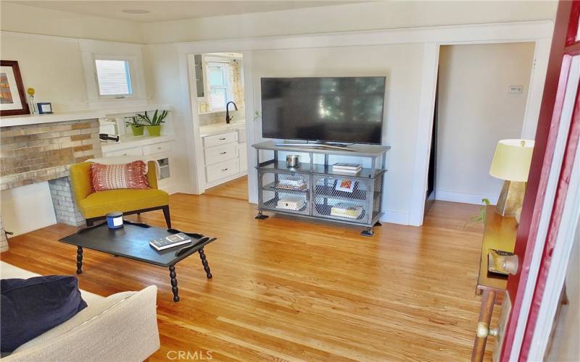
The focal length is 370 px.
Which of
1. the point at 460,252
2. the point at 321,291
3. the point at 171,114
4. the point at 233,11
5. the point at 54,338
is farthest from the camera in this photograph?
the point at 171,114

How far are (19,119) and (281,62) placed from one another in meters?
2.68

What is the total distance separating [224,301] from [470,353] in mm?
1596

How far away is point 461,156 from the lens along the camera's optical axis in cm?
463

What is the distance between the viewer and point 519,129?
4250mm

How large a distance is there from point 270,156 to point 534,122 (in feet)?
9.15

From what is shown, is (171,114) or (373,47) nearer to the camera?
(373,47)

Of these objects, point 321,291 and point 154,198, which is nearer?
point 321,291

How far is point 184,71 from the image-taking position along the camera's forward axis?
4.86 m

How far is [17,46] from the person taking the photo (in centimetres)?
373

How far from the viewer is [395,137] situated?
3.93 m

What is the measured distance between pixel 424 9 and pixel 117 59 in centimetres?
368

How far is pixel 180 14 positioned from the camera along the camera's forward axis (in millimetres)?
4273

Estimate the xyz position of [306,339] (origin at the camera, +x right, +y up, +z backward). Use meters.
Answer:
(0.10, -0.96, -2.24)

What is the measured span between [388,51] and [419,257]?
2.04 metres

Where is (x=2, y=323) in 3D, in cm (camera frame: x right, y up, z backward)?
(-98, -49, -126)

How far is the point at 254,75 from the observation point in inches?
174

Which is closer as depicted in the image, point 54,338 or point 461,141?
point 54,338

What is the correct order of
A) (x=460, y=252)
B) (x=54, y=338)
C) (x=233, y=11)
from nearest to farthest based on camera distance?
(x=54, y=338) < (x=460, y=252) < (x=233, y=11)

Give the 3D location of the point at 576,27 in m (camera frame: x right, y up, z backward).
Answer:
(0.49, 0.27, -0.64)

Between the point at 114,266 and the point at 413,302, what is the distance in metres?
2.46

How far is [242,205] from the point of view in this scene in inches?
190

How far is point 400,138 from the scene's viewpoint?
3910 mm
